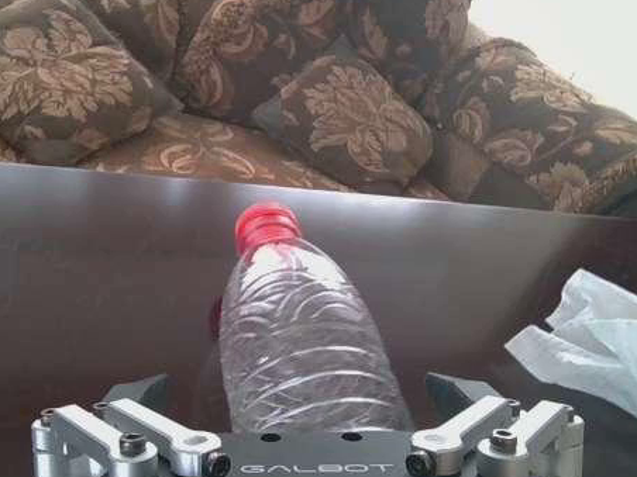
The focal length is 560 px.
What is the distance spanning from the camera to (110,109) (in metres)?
1.026

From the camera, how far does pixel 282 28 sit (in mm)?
1295

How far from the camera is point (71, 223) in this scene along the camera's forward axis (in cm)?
29.7

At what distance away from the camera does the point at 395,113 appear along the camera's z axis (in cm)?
132.1

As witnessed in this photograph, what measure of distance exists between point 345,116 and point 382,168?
14.3 centimetres

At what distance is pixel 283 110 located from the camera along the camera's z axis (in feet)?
4.146

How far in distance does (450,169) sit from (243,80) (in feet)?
1.793

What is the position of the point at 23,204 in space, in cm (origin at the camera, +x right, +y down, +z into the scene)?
(-16.4, -1.9, 29.6)

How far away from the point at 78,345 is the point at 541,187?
112.2 centimetres

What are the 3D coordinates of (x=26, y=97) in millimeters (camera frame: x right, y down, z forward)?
(-525, -254, 961)

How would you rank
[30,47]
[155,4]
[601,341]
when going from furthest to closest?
[155,4], [30,47], [601,341]

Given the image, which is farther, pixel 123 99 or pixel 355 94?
pixel 355 94

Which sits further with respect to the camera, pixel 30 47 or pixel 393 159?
pixel 393 159

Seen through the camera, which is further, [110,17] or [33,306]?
[110,17]

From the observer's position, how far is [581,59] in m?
2.277

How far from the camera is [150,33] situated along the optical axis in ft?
3.990

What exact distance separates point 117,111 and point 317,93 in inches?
17.86

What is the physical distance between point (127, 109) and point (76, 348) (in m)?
0.917

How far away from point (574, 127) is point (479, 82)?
0.291 meters

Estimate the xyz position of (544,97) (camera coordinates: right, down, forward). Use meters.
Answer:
(0.506, -0.316, 1.302)

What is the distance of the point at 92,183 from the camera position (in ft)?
1.102

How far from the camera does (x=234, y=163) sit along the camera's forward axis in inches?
44.95

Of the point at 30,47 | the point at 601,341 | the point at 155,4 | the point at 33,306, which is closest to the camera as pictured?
the point at 33,306
